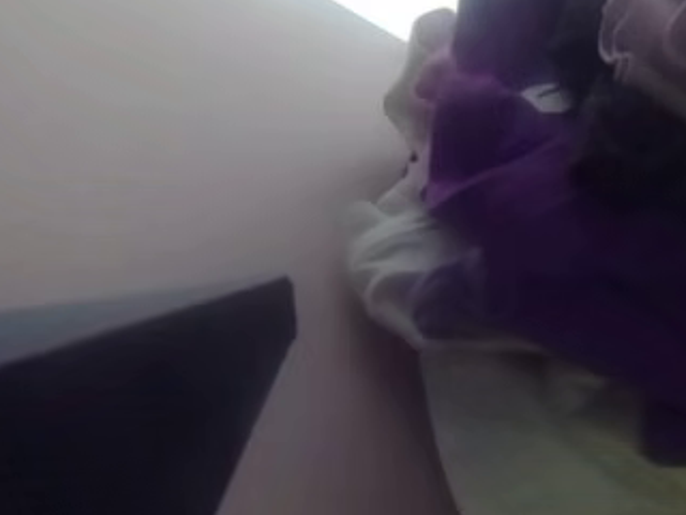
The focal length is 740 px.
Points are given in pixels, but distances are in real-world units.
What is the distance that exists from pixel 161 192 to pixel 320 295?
0.08 m

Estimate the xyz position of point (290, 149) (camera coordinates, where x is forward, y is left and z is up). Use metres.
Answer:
(0.368, 0.027, 0.053)

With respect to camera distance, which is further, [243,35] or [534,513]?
[243,35]

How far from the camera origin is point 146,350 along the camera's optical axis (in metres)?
0.08

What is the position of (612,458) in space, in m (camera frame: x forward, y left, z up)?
(0.254, -0.095, -0.078)

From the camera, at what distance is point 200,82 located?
0.38 meters

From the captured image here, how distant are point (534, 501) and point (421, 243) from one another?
0.11 meters

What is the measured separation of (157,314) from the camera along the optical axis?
0.08m

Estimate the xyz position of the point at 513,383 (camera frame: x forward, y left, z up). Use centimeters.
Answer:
(26.1, -6.0, -4.7)

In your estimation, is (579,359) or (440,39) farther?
(440,39)

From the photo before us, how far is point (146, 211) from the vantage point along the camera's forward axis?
0.29m

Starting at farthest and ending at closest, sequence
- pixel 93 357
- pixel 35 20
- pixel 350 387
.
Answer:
pixel 35 20
pixel 350 387
pixel 93 357

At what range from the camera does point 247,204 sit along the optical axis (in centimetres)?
32.2

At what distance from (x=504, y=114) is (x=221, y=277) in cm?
12.4

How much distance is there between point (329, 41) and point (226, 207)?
21.0 cm

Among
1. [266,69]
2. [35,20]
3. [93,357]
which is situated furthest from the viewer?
[266,69]

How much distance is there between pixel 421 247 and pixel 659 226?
0.10 m

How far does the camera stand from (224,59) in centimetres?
40.4

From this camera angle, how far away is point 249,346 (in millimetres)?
105

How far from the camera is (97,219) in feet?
0.90

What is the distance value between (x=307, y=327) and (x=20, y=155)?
133 millimetres

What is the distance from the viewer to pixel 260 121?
1.225 ft

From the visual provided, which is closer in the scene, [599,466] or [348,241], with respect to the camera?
[599,466]
